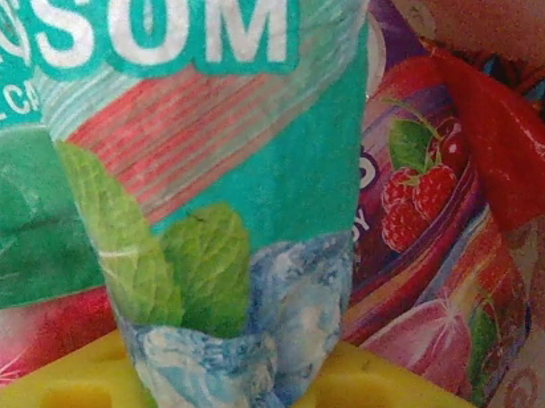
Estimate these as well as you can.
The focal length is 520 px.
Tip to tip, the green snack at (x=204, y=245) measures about 1.6 centimeters.
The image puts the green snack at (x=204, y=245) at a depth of 6.1 centimeters.
